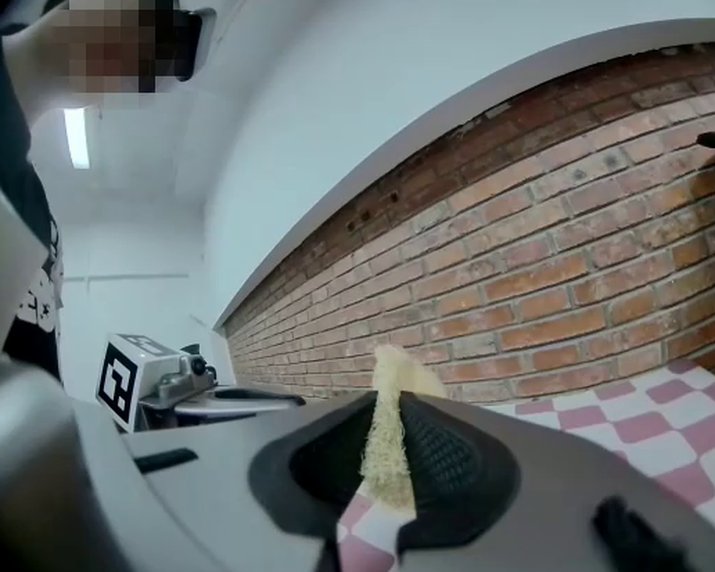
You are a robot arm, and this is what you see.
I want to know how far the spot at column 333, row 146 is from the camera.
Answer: Approx. 59.2 centimetres
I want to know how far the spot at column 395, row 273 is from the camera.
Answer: Approx. 60.9 centimetres
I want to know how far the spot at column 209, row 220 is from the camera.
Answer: Approx. 217.6 centimetres
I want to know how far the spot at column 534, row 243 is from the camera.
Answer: Approx. 34.5 centimetres
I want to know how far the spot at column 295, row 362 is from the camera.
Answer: Approx. 107.1 centimetres
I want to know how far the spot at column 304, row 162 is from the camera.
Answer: Approx. 71.1 centimetres
